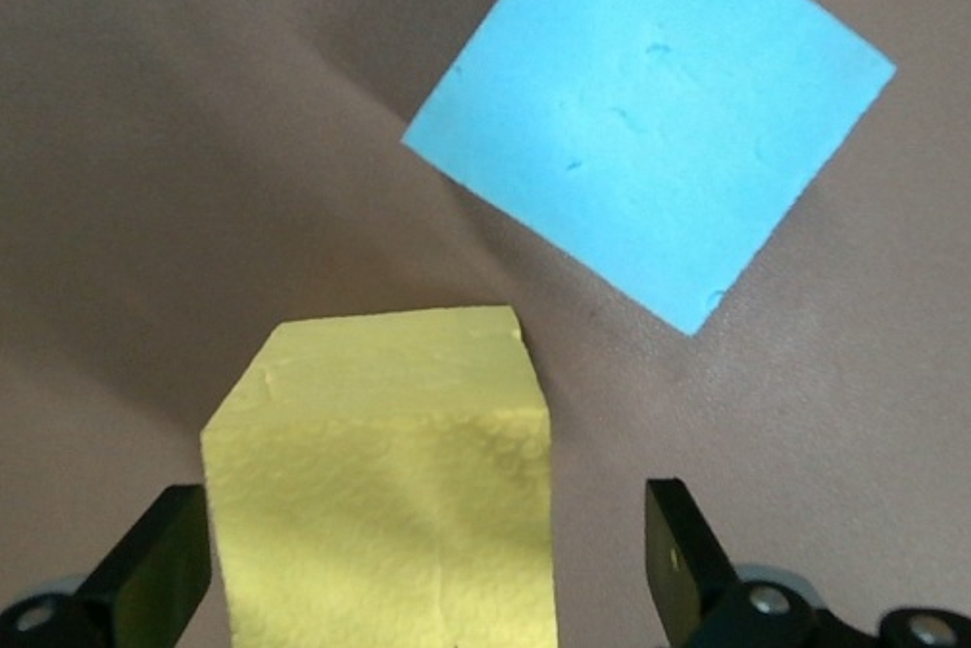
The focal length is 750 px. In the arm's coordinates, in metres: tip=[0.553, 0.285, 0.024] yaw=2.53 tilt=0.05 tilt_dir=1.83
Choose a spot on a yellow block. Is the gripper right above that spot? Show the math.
Yellow block: at (377, 448)
Going straight down, the gripper lands at: (428, 491)
Gap right in the picture ≈ -0.008 m
Gap up in the picture ≈ 0.026 m
Picture right, in the arm's axes = (cos(yaw), sin(yaw)) = (cos(2.53), sin(2.53)) = (-0.819, 0.574)
Picture up, in the arm's axes = (-sin(yaw), cos(yaw)) = (-0.574, -0.819)
Move = gap right * picture right + gap up * picture up = -0.008 * (-0.819, 0.574) + 0.026 * (-0.574, -0.819) = (-0.008, -0.026) m
Goal = tip + move = (0.553, 0.285) + (-0.008, -0.026) = (0.545, 0.259) m
Distance to move = sqrt((-0.008)^2 + (-0.026)^2) = 0.027 m
Lined up (within 0.02 m)? 0.027 >= 0.02, so no
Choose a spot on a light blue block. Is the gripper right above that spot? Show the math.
Light blue block: at (650, 93)
Going straight down, the gripper lands at: (428, 491)
Gap right in the picture ≈ 0.039 m
Gap up in the picture ≈ 0.085 m
Picture right, in the arm's axes = (cos(yaw), sin(yaw)) = (cos(2.53), sin(2.53)) = (-0.819, 0.574)
Picture up, in the arm's axes = (-sin(yaw), cos(yaw)) = (-0.574, -0.819)
Move = gap right * picture right + gap up * picture up = 0.039 * (-0.819, 0.574) + 0.085 * (-0.574, -0.819) = (-0.081, -0.047) m
Goal = tip + move = (0.553, 0.285) + (-0.081, -0.047) = (0.472, 0.238) m
Distance to move = sqrt((-0.081)^2 + (-0.047)^2) = 0.094 m
Lined up (within 0.02 m)? 0.094 >= 0.02, so no
